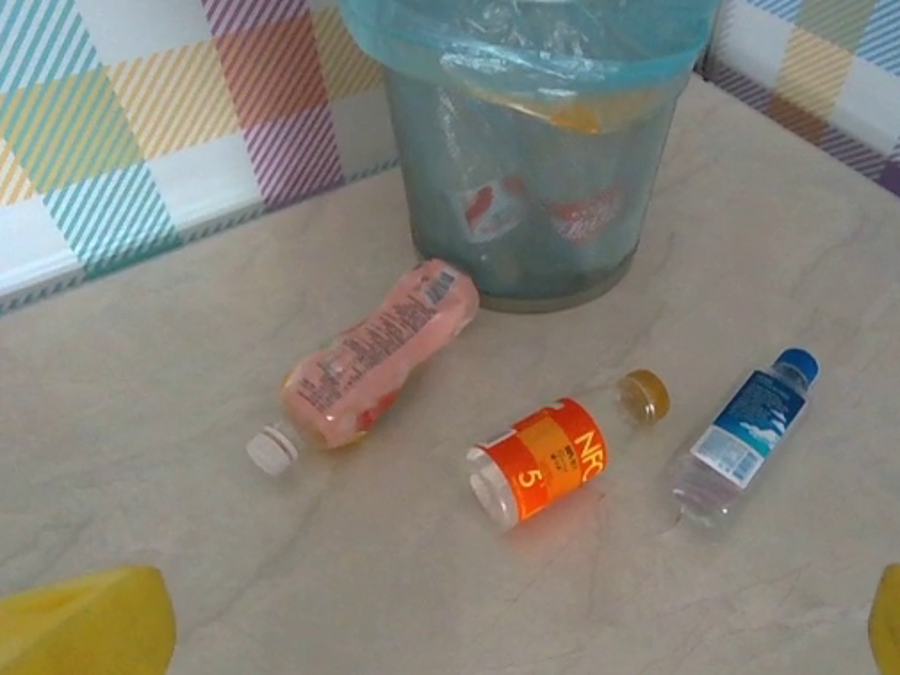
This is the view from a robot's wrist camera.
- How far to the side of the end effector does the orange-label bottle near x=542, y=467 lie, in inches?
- right 0.7 in
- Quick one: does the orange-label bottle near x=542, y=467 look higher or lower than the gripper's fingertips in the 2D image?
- higher
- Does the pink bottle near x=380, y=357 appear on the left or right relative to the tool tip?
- left
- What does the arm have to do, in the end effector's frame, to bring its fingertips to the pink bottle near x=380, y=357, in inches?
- left 3.8 in; down 6.2 in; forward 14.7 in
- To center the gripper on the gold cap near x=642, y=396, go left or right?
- right
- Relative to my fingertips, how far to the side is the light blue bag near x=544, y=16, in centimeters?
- right 1.6 cm
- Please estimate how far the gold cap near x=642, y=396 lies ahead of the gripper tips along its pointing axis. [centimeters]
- 36.6 cm
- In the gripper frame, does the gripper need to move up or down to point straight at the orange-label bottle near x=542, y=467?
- down
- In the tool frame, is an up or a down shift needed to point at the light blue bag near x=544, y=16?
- up
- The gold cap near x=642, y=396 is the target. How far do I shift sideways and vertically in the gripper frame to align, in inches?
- right 3.6 in; down 7.3 in
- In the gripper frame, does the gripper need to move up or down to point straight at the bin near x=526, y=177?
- down
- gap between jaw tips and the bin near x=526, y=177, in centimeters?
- 42.3 cm
